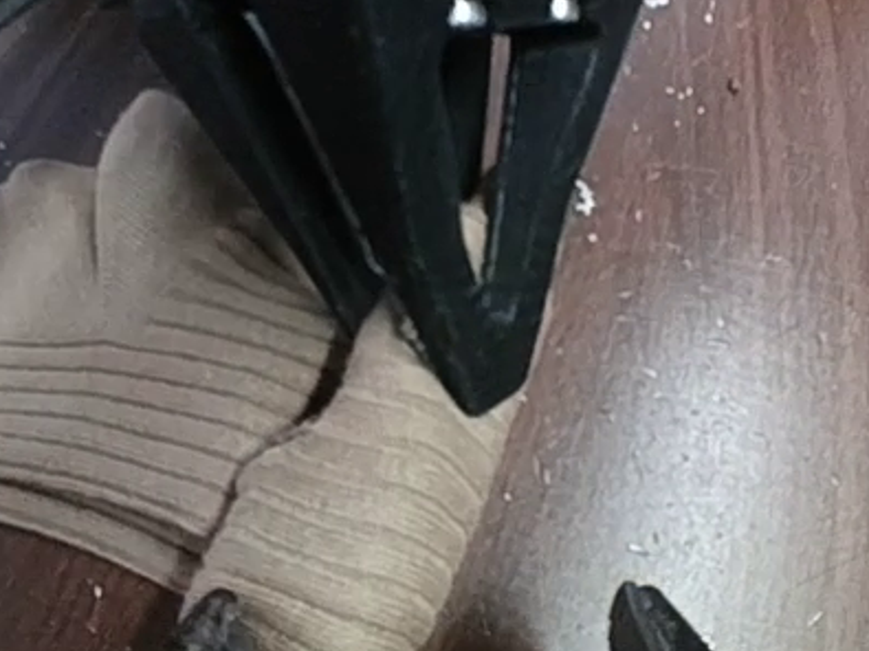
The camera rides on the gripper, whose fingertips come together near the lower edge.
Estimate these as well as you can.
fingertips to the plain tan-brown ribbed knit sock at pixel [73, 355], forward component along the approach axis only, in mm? Looks like 47 mm.
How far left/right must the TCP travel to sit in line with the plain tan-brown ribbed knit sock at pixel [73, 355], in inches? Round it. Approximately 3 in left.
